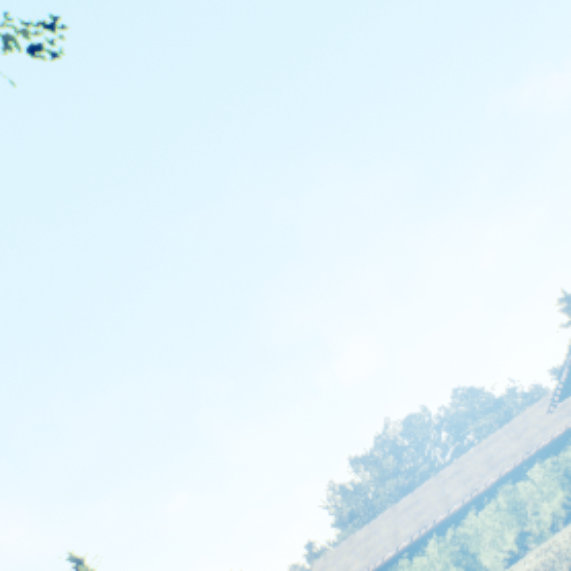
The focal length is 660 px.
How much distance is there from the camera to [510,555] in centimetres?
2511

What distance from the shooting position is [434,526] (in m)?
29.6

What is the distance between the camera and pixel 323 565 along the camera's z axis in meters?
34.1

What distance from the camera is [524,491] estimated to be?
25700 mm

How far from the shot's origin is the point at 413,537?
93.9ft
